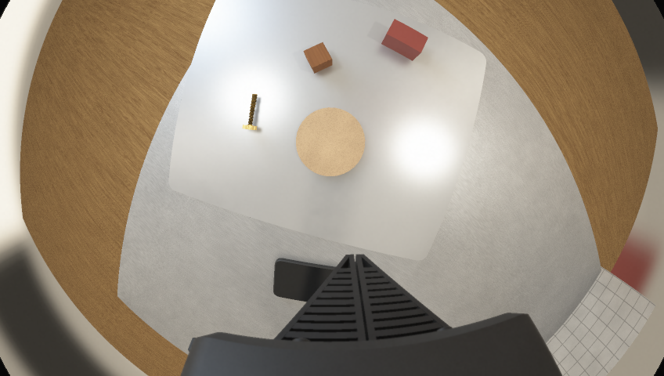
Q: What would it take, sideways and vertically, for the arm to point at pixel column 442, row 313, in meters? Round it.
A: Right 0.20 meters and down 0.29 meters
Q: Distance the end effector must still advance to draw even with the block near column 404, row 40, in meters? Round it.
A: 0.21 meters
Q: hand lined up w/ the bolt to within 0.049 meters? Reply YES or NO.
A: NO
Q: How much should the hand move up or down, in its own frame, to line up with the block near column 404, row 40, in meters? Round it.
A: Up 0.13 meters
